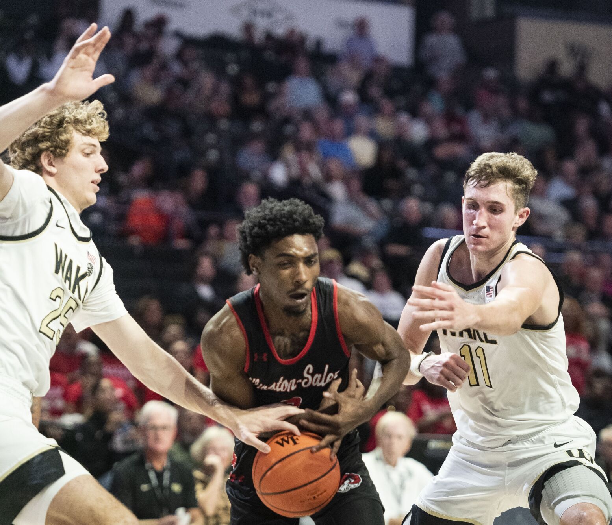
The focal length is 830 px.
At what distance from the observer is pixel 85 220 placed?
33.7ft

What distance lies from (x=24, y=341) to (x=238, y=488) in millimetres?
1370

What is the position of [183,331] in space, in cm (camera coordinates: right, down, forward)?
(-126, 71, 849)

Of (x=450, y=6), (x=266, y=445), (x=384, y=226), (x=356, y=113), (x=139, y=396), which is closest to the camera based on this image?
(x=266, y=445)

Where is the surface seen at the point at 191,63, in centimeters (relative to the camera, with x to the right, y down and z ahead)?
(-180, -315, 1306)

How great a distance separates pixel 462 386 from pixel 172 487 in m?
2.99

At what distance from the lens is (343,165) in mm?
12609

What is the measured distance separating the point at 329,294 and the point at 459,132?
10.9 meters

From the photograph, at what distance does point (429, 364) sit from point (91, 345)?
4.99 meters

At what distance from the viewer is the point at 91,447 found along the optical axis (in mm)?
6855

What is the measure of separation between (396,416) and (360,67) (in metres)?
9.28

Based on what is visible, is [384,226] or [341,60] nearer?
[384,226]

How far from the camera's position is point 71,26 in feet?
40.9

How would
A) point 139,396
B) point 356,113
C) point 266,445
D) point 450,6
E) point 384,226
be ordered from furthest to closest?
point 450,6 → point 356,113 → point 384,226 → point 139,396 → point 266,445

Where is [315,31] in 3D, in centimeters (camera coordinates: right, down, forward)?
(17, -437, 1560)

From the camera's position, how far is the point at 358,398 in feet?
12.5

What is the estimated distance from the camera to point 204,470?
6637 mm

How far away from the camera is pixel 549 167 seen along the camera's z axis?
1405 cm

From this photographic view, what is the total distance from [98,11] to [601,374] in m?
9.54

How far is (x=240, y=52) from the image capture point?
14320 mm

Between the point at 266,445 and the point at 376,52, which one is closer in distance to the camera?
the point at 266,445

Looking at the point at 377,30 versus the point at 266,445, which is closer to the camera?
the point at 266,445

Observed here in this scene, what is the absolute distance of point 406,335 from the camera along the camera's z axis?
4656 millimetres
